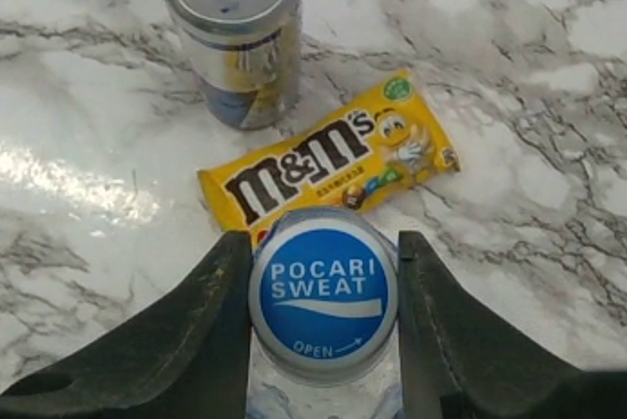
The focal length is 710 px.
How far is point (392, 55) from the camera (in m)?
0.40
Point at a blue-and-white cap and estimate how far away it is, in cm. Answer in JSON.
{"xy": [325, 289], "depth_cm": 13.2}
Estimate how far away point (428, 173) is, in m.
0.36
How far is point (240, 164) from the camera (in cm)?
35.8
